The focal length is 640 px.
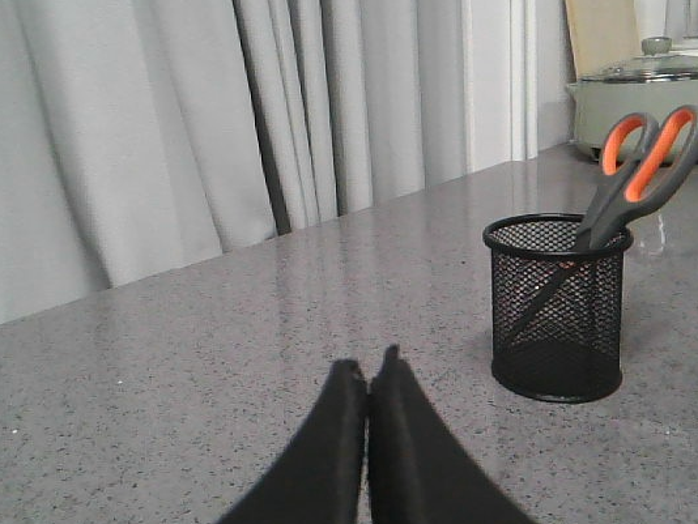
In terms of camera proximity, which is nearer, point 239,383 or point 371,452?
point 371,452

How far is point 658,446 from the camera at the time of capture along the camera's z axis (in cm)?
34.8

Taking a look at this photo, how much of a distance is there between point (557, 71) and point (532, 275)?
94.4 centimetres

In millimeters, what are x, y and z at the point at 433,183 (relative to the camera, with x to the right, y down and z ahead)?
(137, -127, 1033)

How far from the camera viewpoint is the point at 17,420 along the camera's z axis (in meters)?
0.430

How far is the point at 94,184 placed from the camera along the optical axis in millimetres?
631

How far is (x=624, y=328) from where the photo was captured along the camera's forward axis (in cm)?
47.9

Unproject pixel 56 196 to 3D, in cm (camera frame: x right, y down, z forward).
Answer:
(-27.3, -6.2, 61.3)

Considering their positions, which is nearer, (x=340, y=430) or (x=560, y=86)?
(x=340, y=430)

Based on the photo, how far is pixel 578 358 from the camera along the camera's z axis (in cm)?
38.9

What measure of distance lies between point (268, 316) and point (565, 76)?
0.913 metres

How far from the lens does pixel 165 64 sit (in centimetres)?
65.0

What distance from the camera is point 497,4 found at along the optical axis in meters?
1.035

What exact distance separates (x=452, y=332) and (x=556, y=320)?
12.4 centimetres

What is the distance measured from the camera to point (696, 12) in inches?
48.86

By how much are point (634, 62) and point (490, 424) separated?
849 mm

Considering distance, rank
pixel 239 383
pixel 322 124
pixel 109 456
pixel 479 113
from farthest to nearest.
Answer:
pixel 479 113
pixel 322 124
pixel 239 383
pixel 109 456

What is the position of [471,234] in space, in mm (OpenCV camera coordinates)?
(139, -31, 728)

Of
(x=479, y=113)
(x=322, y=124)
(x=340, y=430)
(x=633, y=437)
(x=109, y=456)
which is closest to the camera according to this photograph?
(x=340, y=430)

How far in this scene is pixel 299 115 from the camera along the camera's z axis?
794mm

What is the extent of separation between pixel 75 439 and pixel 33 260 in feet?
0.832

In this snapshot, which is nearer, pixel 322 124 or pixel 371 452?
pixel 371 452

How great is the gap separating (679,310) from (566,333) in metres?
0.174
